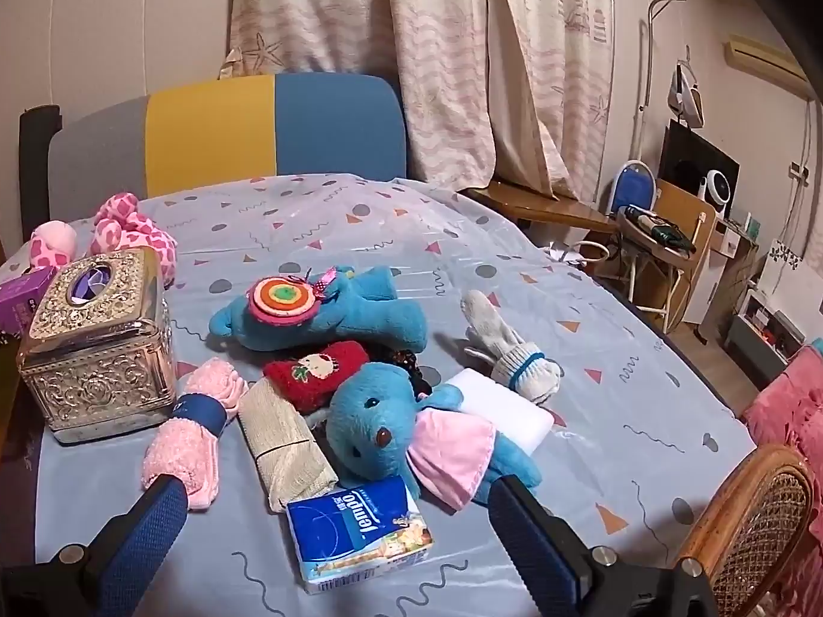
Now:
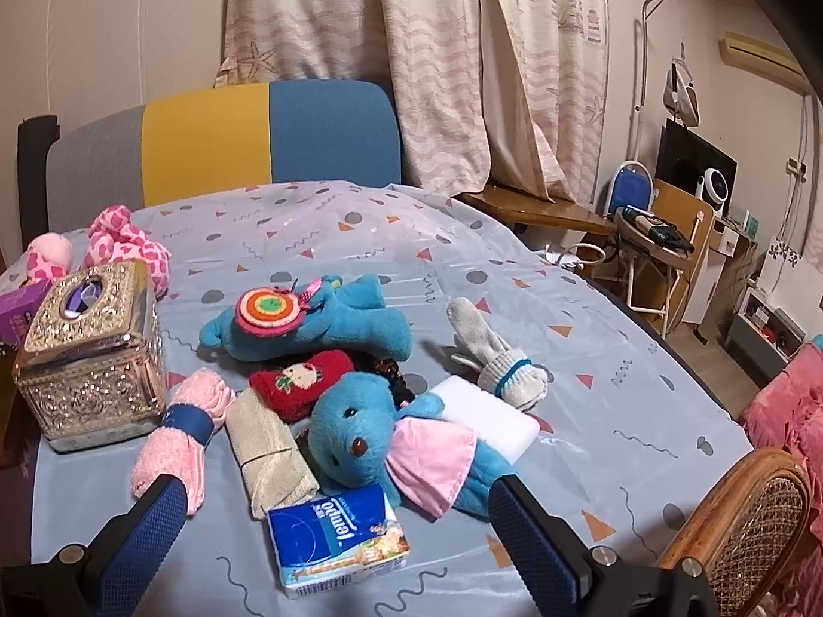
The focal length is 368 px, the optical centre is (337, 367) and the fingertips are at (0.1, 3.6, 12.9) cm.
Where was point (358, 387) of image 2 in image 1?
[379, 377]
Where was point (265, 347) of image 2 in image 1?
[279, 336]
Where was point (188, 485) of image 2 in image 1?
[202, 477]
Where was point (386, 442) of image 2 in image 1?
[409, 433]
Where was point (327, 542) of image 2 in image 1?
[350, 535]
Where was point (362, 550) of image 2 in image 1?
[385, 543]
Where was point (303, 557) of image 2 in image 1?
[325, 551]
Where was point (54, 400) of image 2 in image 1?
[60, 389]
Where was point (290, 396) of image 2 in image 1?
[307, 386]
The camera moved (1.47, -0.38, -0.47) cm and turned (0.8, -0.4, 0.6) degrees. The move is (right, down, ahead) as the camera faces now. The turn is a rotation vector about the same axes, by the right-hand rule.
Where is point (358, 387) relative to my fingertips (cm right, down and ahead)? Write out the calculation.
Match in image 1: (379, 377)
Lens distortion: small
Corrected for the turn = (379, 377) rotated by (-0.8, 0.4, -0.6) degrees = (382, 382)
Disparity in x = 382 - 358 = 24 px
Pixels from centre = 382 - 337 = 45 px
Depth = (focal length · move right - pixels from centre · move ahead) / disparity = (368 · 1.47 - 45 · (-0.47)) / 24 = (540.96 - (-21.15)) / 24 = 562.11 / 24 = 23.4 cm
Right of the camera = (x - centre x) · depth / focal length = (358 - 337) · 23.4 / 368 = 1.3 cm
Down from the camera = (y - centre y) · depth / focal length = (387 - 367) · 23.4 / 368 = 1.3 cm
From the fingertips = (right, down, depth) - fingertips = (1.3, 1.3, 23.4) - (0.1, 3.6, 12.9) = (1.2, -2.3, 10.5) cm
Would closing now pinch that exact spot? no
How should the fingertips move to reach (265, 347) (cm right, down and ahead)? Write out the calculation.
Match in image 1: (279, 336)
Lens distortion: small
Corrected for the turn = (279, 336) rotated by (-0.8, 0.4, -0.6) degrees = (281, 342)
Disparity in x = 281 - 265 = 16 px
Pixels from centre = 281 - 337 = -56 px
Depth = (focal length · move right - pixels from centre · move ahead) / disparity = (368 · 1.47 - (-56) · (-0.47)) / 16 = (540.96 - 26.32) / 16 = 514.64 / 16 = 32.2 cm
Right of the camera = (x - centre x) · depth / focal length = (265 - 337) · 32.2 / 368 = -6.3 cm
Down from the camera = (y - centre y) · depth / focal length = (347 - 367) · 32.2 / 368 = -1.8 cm
From the fingertips = (right, down, depth) - fingertips = (-6.3, -1.8, 32.2) - (0.1, 3.6, 12.9) = (-6.4, -5.4, 19.3) cm
Would closing now pinch that exact spot? no
